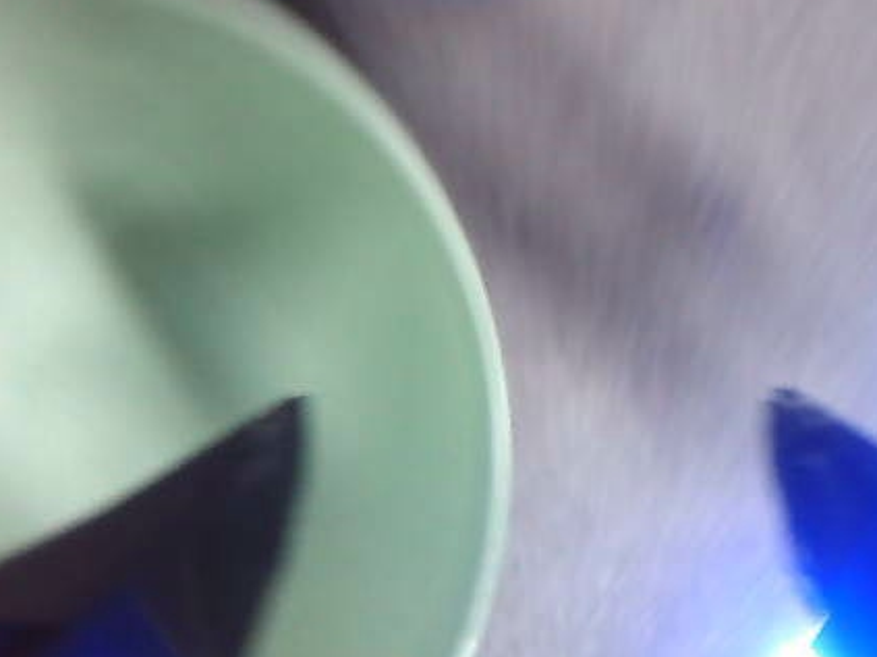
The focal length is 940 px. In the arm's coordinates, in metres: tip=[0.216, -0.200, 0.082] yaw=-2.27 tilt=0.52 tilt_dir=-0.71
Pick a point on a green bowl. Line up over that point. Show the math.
Green bowl: at (154, 222)
Where the gripper would land: (539, 410)
Gap right in the image ≈ -0.083 m
Gap up in the image ≈ 0.041 m
Image right, in the arm's axes = (cos(yaw), sin(yaw)) = (cos(-2.27), sin(-2.27)) = (-0.644, -0.765)
Image up, in the arm's axes = (-sin(yaw), cos(yaw)) = (0.765, -0.644)
Move = gap right · image right + gap up · image up = -0.083 · (-0.644, -0.765) + 0.041 · (0.765, -0.644) = (0.085, 0.037) m
Goal = tip + move = (0.216, -0.200) + (0.085, 0.037) = (0.301, -0.163) m
Length of the move = √(0.085² + 0.037²) = 0.093 m
Lined up before the move (within 0.02 m)? 0.093 ≥ 0.02, so no
